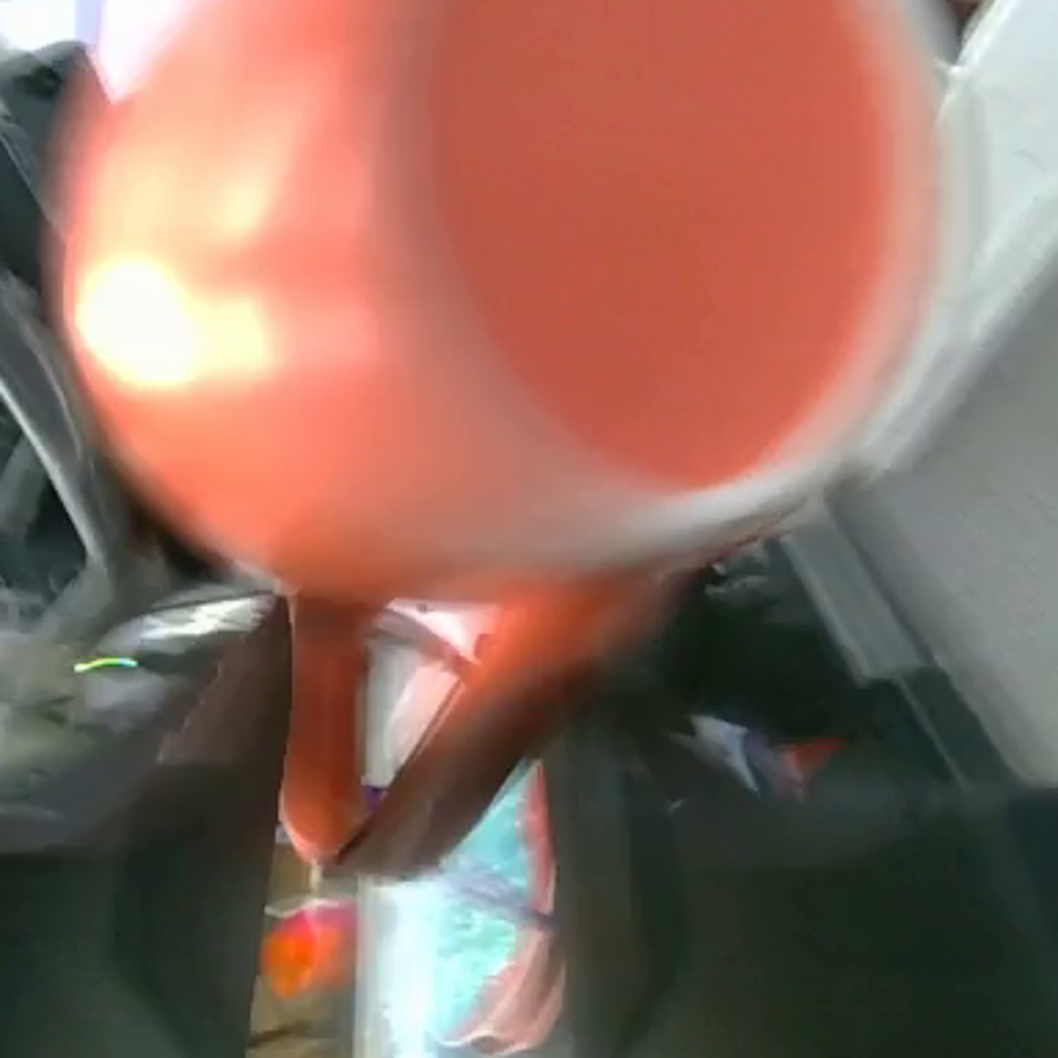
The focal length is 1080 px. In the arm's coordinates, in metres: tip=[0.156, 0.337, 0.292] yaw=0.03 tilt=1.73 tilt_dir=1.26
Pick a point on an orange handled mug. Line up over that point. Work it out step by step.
Orange handled mug: pixel (502, 257)
Going straight down, the gripper lands: right of the picture
Gap right in the picture: about 0.061 m, after correcting for the viewing angle (in raw pixels, the point is left of the landing spot)
Gap up in the picture: about -0.039 m
Picture right, in the arm's axes = (cos(yaw), sin(yaw)) = (cos(0.03), sin(0.03)) = (1.000, 0.030)
Picture up, in the arm's axes = (-sin(yaw), cos(yaw)) = (-0.030, 1.000)
Move = gap right * picture right + gap up * picture up = 0.061 * (1.000, 0.030) + (-0.039) * (-0.030, 1.000) = (0.062, -0.037) m
Target = tip + move = (0.156, 0.337) + (0.062, -0.037) = (0.218, 0.300) m
Length of the move = sqrt(0.062^2 + (-0.037)^2) = 0.072 m
Already lined up (within 0.02 m)? 0.072 >= 0.02, so no
